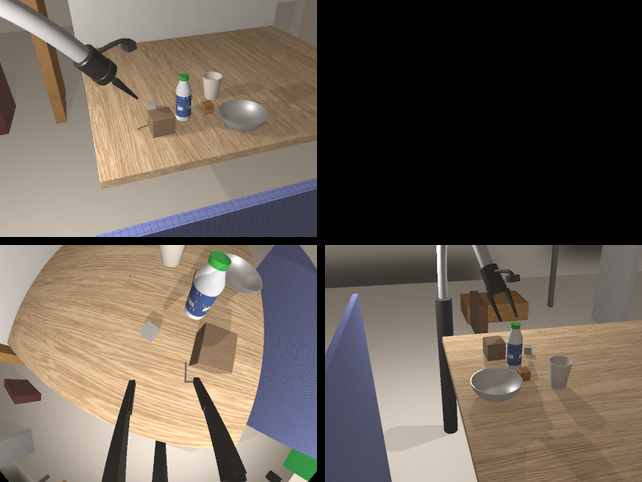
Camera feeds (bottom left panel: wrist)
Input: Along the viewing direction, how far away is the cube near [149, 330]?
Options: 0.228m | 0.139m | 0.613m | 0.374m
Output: 0.228m
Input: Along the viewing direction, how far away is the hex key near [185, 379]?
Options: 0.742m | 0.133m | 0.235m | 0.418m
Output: 0.235m
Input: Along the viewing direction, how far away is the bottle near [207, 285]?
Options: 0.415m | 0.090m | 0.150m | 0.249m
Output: 0.150m
